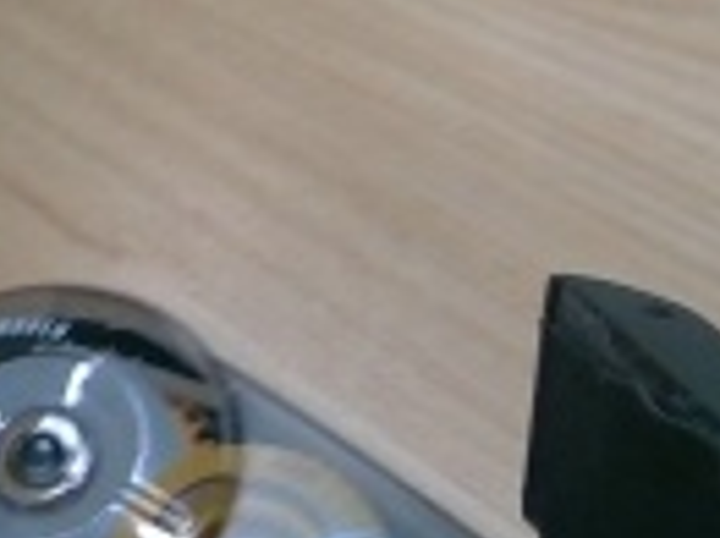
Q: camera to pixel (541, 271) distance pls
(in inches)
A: Around 6.7 inches.
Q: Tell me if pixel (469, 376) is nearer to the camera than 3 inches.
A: No.
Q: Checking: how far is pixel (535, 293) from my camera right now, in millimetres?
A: Around 168 millimetres.
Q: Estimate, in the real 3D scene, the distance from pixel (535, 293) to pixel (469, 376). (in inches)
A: Around 0.6 inches.
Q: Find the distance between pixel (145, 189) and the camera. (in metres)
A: Around 0.178 metres.
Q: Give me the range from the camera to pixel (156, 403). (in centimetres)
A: Around 14.5 centimetres.
